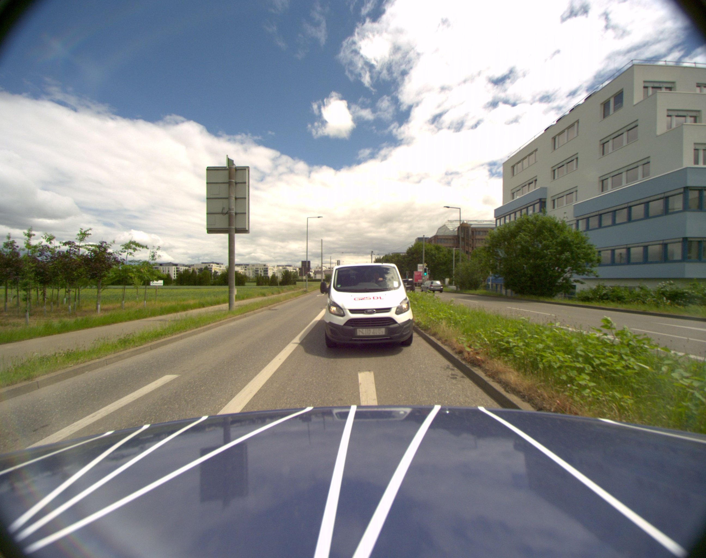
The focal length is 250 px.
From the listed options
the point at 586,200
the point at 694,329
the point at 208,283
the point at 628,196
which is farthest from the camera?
the point at 208,283

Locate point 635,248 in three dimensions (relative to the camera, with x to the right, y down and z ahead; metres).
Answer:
(24.54, -2.92, 21.62)

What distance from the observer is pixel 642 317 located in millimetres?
9817

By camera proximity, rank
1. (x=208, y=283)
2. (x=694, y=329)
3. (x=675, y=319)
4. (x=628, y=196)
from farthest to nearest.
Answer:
(x=208, y=283) > (x=628, y=196) > (x=675, y=319) > (x=694, y=329)

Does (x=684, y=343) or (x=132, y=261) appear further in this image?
(x=132, y=261)

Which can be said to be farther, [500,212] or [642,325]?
[500,212]

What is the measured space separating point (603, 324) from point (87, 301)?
129ft

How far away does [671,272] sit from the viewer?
61.3 ft

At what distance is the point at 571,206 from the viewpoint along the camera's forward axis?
28.2 m

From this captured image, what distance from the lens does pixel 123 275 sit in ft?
60.9

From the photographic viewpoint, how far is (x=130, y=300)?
2333 cm

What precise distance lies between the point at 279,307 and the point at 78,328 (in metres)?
8.91

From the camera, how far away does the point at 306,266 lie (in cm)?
3410

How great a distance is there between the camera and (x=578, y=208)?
26.4 metres

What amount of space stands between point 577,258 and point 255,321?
18432 mm

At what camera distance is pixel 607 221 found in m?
26.7

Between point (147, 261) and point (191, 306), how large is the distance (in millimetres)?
4765

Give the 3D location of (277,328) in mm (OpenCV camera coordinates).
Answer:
(-2748, 1666, 8911)

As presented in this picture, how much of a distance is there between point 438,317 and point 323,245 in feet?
173

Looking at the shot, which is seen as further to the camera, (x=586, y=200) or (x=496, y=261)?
(x=586, y=200)

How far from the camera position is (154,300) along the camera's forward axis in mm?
24487

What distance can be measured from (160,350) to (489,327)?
8000 mm

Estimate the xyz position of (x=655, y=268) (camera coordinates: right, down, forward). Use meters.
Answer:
(23.91, -1.04, 19.69)
